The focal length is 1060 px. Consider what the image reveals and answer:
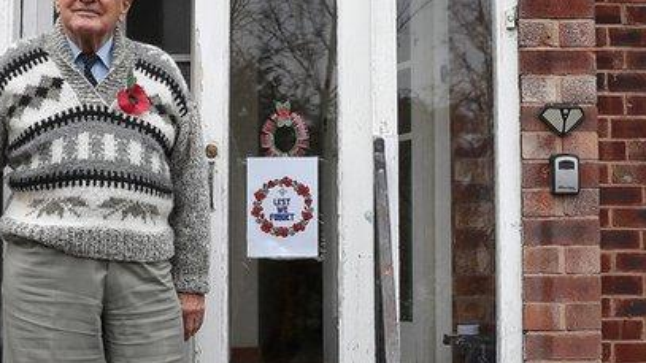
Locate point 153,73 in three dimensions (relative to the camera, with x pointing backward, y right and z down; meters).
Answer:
(-3.07, -0.48, -0.31)

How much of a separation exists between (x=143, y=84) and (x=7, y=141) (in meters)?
0.41

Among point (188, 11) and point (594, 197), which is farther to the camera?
point (188, 11)

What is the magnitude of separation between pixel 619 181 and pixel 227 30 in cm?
147

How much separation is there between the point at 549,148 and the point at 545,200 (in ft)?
0.57

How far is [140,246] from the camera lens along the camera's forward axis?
9.70 feet

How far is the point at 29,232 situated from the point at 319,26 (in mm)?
1341

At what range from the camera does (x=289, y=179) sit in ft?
12.1

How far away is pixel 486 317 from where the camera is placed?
11.6 ft

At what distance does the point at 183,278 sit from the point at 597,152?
4.79 feet

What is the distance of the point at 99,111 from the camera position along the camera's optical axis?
295 centimetres

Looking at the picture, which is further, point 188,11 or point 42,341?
point 188,11

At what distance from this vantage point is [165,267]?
307cm

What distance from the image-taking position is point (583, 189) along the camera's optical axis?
3.45 metres

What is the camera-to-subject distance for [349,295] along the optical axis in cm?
354

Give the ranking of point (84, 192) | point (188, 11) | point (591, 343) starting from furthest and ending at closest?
point (188, 11) → point (591, 343) → point (84, 192)

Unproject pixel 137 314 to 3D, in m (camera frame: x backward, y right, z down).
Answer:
(-3.00, -0.52, 0.37)

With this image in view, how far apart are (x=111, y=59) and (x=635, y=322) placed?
2029mm

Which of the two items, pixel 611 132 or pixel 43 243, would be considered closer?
pixel 43 243

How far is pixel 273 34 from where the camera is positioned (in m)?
3.78

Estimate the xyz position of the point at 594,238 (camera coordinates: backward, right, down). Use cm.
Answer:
(-344, 89, 19)

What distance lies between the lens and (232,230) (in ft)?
12.2

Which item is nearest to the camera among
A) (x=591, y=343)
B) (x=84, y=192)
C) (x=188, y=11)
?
(x=84, y=192)
